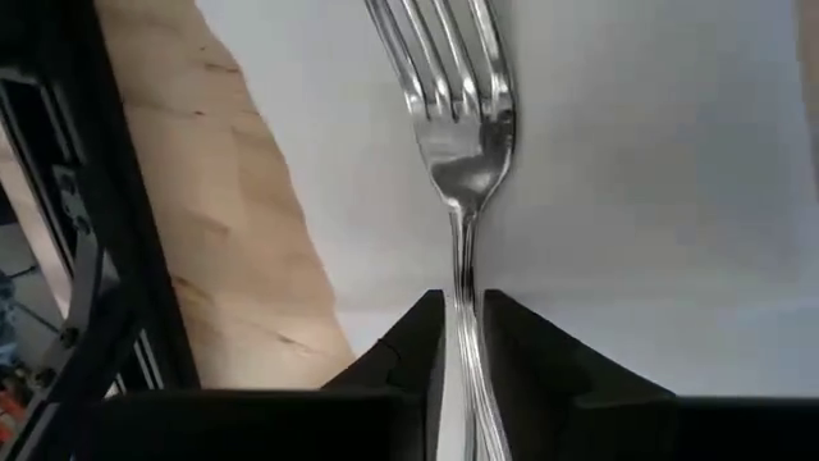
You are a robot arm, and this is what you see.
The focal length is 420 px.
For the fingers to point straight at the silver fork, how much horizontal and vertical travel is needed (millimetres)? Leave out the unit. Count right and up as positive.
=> (+3, +46)
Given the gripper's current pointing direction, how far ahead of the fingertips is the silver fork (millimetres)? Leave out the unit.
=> 13
